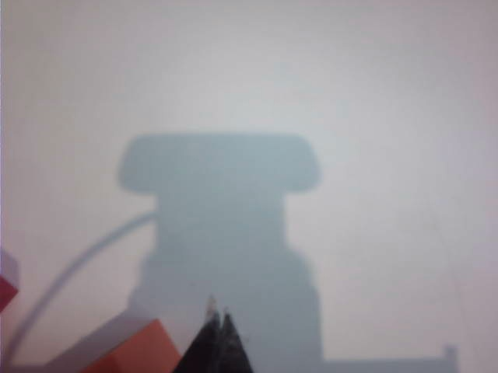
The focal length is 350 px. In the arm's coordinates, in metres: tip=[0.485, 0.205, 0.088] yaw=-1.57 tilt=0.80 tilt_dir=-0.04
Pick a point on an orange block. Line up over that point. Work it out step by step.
Orange block: pixel (151, 347)
Spot straight below the gripper: (227, 305)
Gap right in the image ≈ -0.028 m
Gap up in the image ≈ -0.014 m
Image right, in the arm's axes = (cos(yaw), sin(yaw)) = (cos(-1.57), sin(-1.57)) = (0.001, -1.000)
Image up, in the arm's axes = (-sin(yaw), cos(yaw)) = (1.000, 0.001)
Move = gap right × image right + gap up × image up = -0.028 × (0.001, -1.000) + (-0.014) × (1.000, 0.001) = (-0.014, 0.028) m
Goal = tip + move = (0.485, 0.205) + (-0.014, 0.028) = (0.471, 0.233) m
Distance to move = √((-0.014)² + 0.028²) = 0.031 m
Lined up to begin with (within 0.02 m)? 0.031 ≥ 0.02, so no
